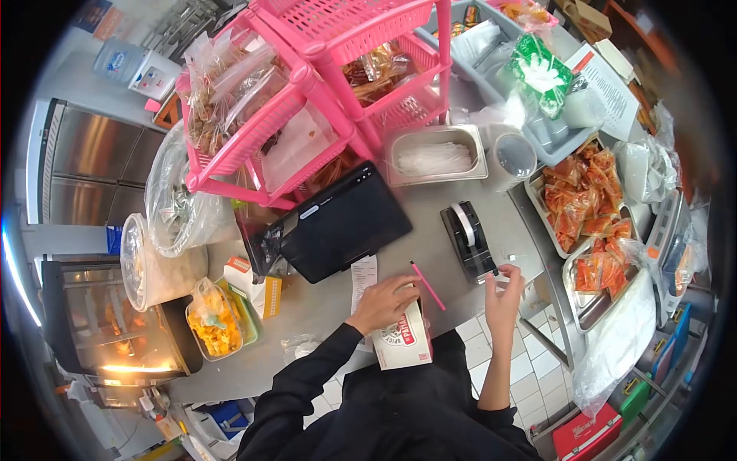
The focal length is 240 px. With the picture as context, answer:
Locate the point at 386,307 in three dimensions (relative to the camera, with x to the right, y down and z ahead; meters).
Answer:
(0.039, 0.122, 0.404)

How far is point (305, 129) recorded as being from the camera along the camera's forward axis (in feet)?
1.267

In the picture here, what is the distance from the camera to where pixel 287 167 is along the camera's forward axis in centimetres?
40.0

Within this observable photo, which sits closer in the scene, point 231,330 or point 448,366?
point 448,366

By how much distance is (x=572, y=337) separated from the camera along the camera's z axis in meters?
0.376

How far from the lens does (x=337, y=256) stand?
1.628ft

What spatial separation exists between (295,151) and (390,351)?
425 mm

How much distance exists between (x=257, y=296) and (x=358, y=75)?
56.3 cm

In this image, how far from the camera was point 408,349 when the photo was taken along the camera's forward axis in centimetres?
42.8

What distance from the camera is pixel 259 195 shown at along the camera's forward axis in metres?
0.337

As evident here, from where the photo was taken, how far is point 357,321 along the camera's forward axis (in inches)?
16.55

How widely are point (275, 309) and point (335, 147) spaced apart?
0.386 meters

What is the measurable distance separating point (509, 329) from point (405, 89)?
1.349 feet

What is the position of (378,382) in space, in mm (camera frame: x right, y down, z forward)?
(31, 310, 442)

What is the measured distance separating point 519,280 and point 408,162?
0.297 metres

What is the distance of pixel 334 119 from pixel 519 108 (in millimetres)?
353

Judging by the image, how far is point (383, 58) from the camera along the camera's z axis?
330 millimetres

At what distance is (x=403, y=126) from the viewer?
0.480 meters

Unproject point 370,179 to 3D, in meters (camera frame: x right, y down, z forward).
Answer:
(0.011, -0.099, 0.397)
